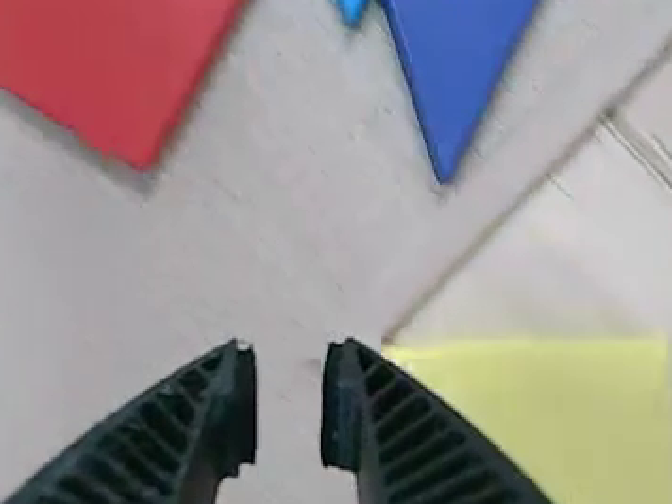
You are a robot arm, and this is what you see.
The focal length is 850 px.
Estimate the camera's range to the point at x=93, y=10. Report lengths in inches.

7.7

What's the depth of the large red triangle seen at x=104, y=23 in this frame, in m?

0.197

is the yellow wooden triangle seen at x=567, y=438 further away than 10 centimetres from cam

yes

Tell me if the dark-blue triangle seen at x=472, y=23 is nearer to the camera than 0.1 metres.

no

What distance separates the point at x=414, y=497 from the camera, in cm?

9.9

